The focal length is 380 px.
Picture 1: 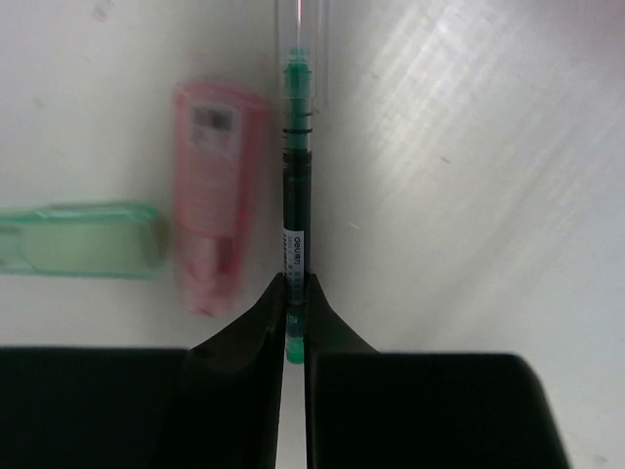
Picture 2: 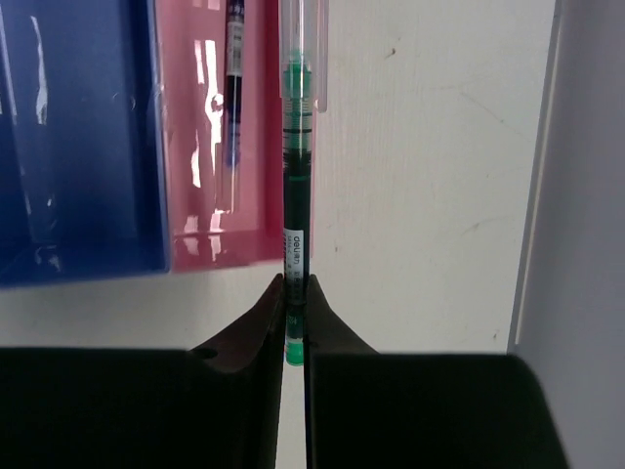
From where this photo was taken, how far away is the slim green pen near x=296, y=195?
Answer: Roughly 12.4 centimeters.
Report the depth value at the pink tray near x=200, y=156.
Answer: That's 23.9 centimeters.
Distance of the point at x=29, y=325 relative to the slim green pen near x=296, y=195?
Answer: ~20.6 centimeters
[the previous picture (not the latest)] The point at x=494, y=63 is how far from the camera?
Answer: The depth is 11.8 centimeters.
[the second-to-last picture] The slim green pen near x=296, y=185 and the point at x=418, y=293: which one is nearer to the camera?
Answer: That would be the slim green pen near x=296, y=185.
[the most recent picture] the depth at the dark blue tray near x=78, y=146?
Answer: About 21.3 centimeters.
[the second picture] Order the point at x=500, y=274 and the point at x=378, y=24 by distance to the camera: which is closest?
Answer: The point at x=378, y=24 is in front.
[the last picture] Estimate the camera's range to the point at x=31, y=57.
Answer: About 19.6 centimeters from the camera.
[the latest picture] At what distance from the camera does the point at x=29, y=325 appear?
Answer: Close to 22.8 centimeters.
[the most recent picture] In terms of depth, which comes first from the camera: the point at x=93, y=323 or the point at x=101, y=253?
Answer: It's the point at x=101, y=253.
